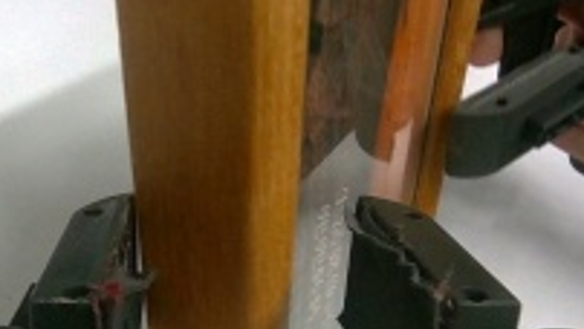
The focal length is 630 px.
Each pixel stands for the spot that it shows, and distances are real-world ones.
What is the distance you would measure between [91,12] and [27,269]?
15.0 centimetres

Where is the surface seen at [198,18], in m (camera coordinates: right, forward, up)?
(-0.011, 0.070, 0.016)

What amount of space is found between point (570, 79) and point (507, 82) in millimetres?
17

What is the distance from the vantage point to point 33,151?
211 millimetres

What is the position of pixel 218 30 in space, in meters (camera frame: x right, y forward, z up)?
(-0.008, 0.069, 0.014)

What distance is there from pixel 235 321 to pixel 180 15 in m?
0.040

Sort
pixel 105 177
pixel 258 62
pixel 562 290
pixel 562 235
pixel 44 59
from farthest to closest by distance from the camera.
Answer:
1. pixel 562 235
2. pixel 562 290
3. pixel 44 59
4. pixel 105 177
5. pixel 258 62

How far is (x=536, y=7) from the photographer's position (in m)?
0.229

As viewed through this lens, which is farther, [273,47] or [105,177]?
[105,177]

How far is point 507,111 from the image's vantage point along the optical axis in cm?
17.1

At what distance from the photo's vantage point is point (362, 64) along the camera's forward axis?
107 mm

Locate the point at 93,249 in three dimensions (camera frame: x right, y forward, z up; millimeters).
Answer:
(-27, 82, -11)

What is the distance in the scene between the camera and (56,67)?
0.815ft

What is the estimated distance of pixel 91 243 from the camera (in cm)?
8.3

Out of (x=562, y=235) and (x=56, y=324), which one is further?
(x=562, y=235)

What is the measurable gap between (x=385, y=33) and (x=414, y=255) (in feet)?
0.151

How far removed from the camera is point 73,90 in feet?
0.797

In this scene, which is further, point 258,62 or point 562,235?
point 562,235

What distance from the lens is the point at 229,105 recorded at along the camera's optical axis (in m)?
0.071

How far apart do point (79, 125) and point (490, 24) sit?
0.481 feet

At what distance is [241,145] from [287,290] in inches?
0.98

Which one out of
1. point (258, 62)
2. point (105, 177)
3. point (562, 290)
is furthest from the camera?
point (562, 290)

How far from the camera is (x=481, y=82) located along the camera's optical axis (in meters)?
0.410
